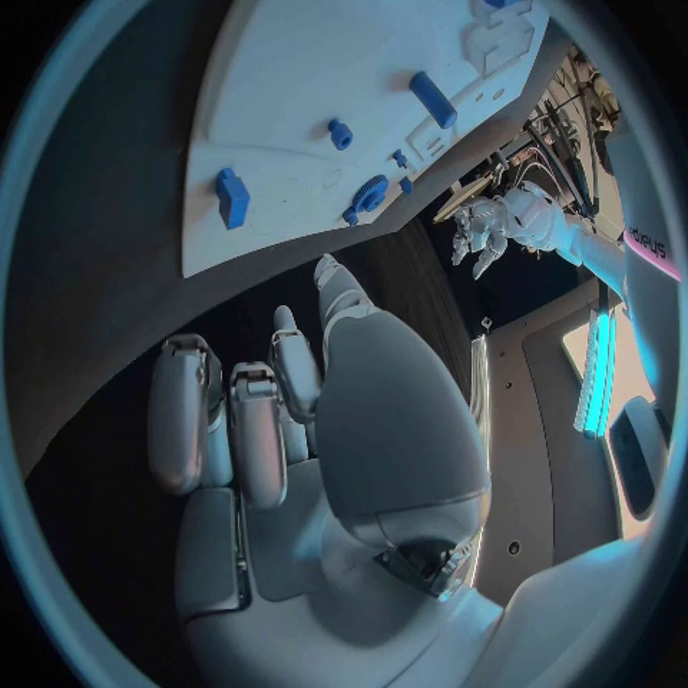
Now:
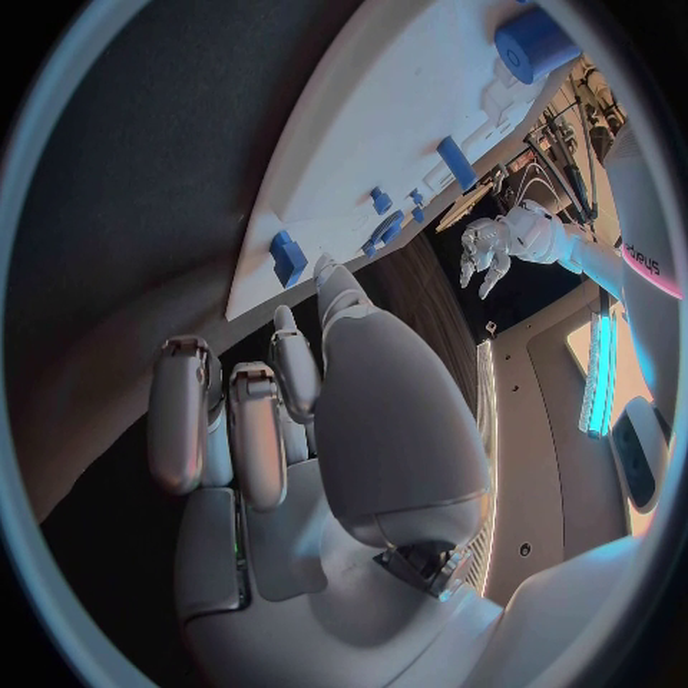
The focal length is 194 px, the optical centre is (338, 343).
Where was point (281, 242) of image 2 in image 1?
[223, 178]
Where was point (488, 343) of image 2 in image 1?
[483, 339]
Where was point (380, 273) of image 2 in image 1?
[373, 257]
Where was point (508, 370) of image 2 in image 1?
[502, 367]
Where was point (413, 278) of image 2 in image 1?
[408, 268]
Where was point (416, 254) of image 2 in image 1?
[411, 241]
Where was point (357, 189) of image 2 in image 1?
[311, 118]
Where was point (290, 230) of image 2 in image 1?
[234, 165]
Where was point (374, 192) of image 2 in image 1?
[332, 123]
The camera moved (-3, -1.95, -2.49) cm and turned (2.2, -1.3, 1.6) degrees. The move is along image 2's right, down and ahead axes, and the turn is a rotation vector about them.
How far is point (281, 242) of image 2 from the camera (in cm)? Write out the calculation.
Match in image 1: (223, 178)
Lens distortion: too large to triangulate
Depth by eye ≈ 11.6 cm
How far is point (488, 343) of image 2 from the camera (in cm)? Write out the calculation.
Match in image 1: (483, 339)
Lens distortion: too large to triangulate
Depth by eye ≈ 243.8 cm
